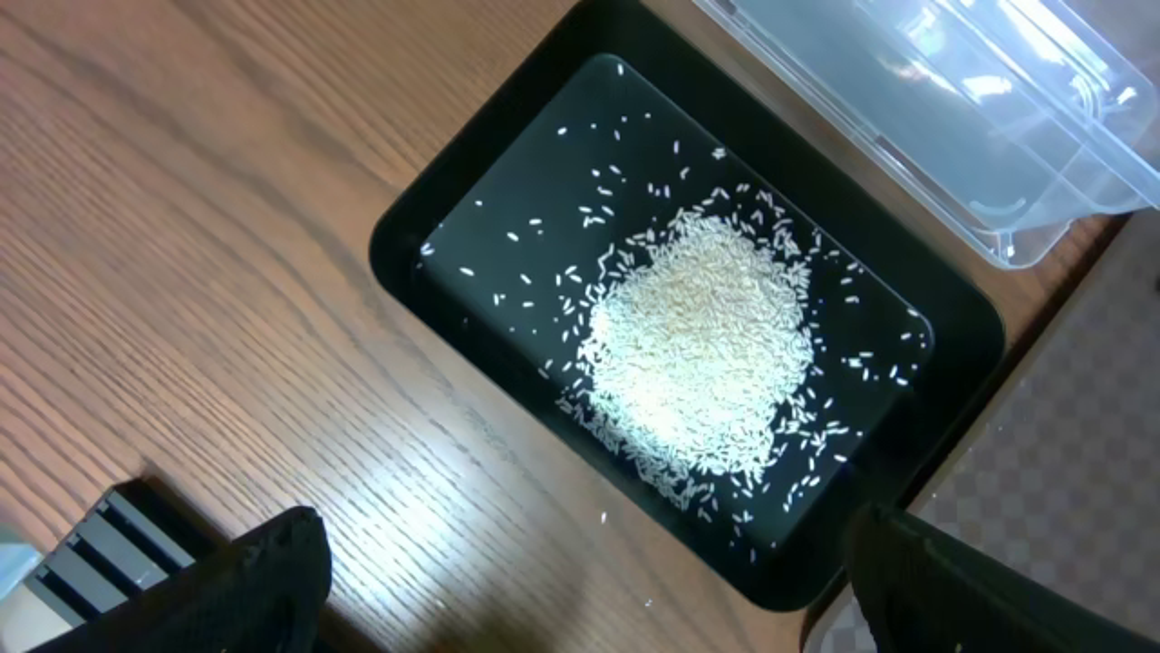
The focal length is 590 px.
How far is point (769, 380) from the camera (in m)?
0.31
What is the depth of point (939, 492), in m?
0.31
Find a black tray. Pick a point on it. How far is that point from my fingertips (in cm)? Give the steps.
Where the fingertips would meet: pixel (578, 536), depth ≈ 9.5 cm
Black tray: pixel (613, 75), depth ≈ 32.4 cm
Ahead = object depth - fingertip depth = 32.4 - 9.5 = 22.9 cm
Right of the fingertips ≈ 1.7 cm
Down from the fingertips ≈ -17.3 cm
Straight-line distance = √(ahead² + right² + down²) = √(22.9² + 1.7² + (-17.3)²) = 28.8 cm
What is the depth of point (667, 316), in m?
0.31
